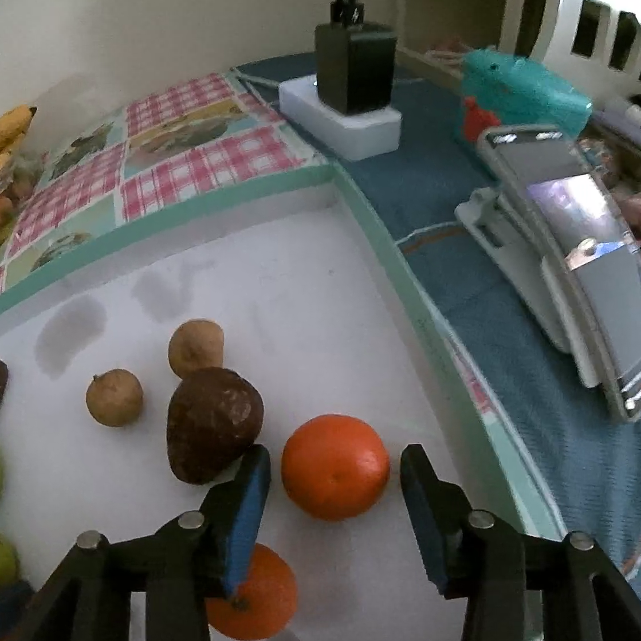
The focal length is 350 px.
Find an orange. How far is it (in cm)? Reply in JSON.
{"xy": [335, 460], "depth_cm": 10.2}
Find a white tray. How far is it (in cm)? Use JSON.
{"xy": [313, 315], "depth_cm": 15.9}
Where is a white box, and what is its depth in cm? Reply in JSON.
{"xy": [370, 134], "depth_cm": 20.0}
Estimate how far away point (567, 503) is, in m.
0.121
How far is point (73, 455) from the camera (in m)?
0.133
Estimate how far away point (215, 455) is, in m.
0.111
